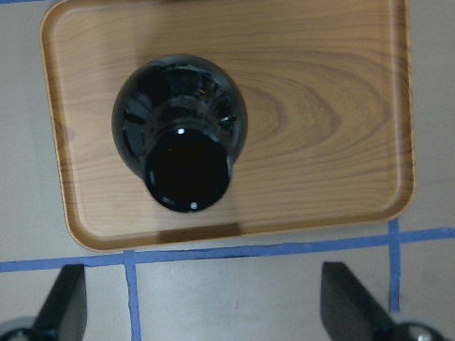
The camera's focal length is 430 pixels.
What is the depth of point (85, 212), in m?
0.393
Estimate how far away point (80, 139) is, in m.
0.385
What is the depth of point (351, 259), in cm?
40.1
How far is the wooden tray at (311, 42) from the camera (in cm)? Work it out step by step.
Actual span ≈ 31.4 cm
Edge pixels: (53, 128), (408, 88)
Span in pixels = √((408 - 53)² + (128 - 88)²) = 357 px
Distance from the camera = focal length · actual span / span in pixels = 430 · 31.4 / 357 = 37.8 cm
